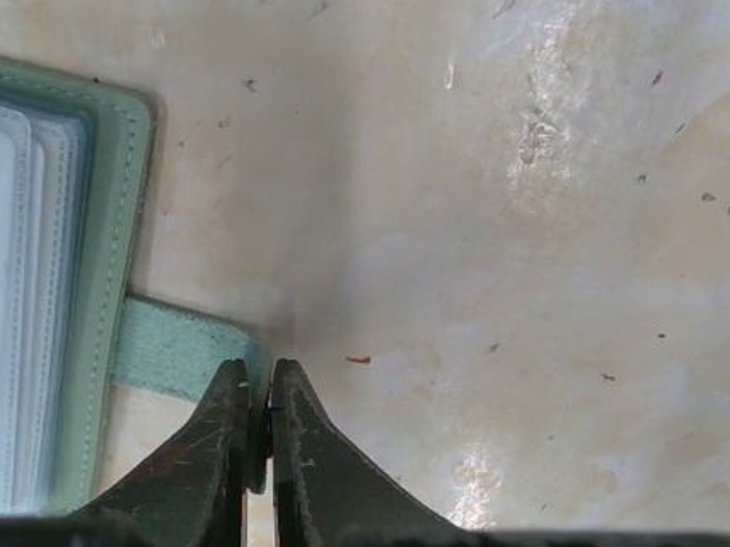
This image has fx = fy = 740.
### Please tell me the depth of point (365, 263) as seen from the camera. [inches] Just the number.
5.8

### Is the separation between point (58, 38) and the camera under 3 inches? Return a boolean.
False

### how far away is point (700, 7) from point (330, 495)
[inches] Just the number.
4.0

### Depth-wise, which is further back, point (330, 495) or point (700, 7)?
point (700, 7)

